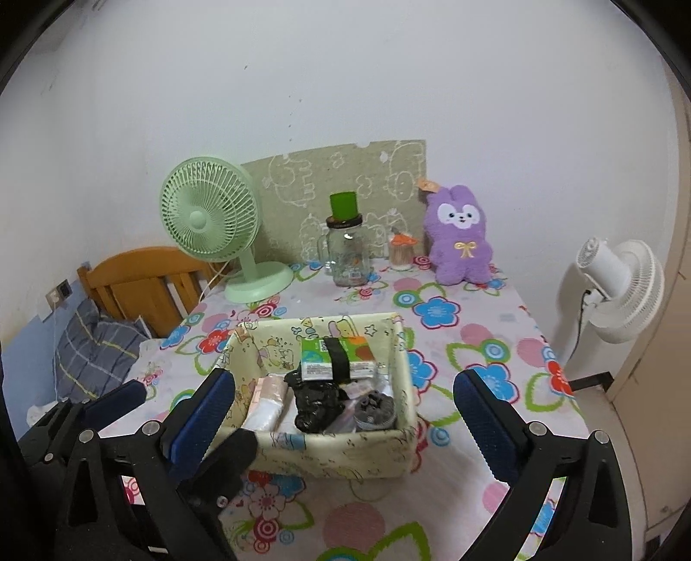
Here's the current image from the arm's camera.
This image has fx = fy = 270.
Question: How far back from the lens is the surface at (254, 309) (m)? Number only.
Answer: 0.521

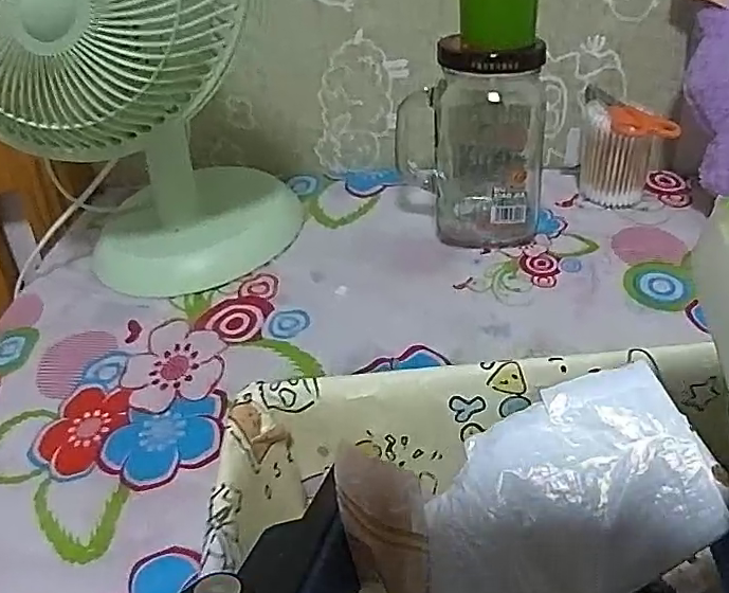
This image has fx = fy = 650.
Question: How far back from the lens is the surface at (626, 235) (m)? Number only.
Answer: 0.445

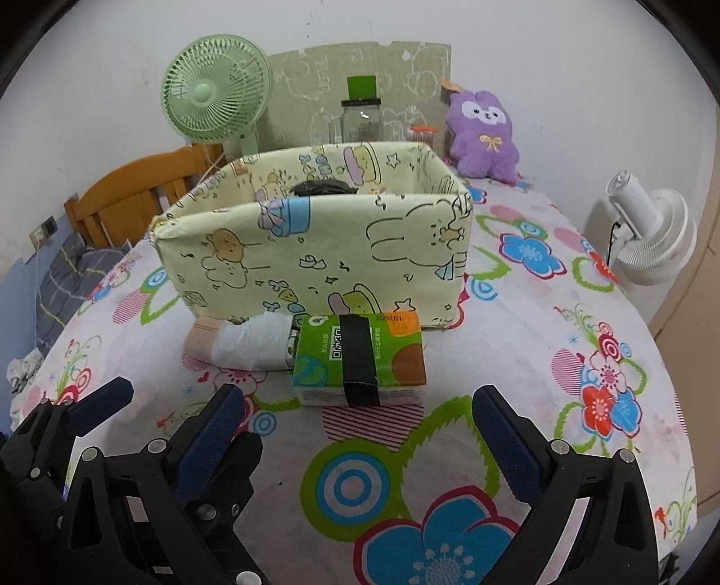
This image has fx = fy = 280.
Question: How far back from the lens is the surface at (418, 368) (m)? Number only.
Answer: 0.142

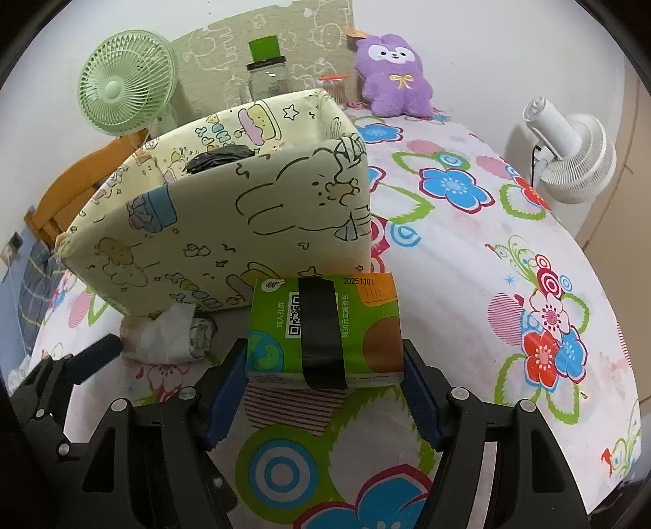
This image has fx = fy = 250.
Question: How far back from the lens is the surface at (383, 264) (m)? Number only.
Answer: 0.168

